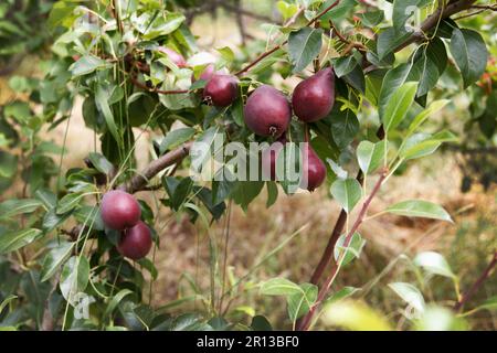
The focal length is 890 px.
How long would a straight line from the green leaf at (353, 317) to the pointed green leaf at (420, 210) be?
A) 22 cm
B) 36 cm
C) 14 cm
B
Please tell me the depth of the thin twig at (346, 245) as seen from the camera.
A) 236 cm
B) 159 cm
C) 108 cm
C
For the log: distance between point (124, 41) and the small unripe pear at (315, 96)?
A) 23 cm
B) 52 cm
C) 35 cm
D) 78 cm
C
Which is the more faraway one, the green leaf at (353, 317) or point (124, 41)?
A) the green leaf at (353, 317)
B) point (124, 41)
B
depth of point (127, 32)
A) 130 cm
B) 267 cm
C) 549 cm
A
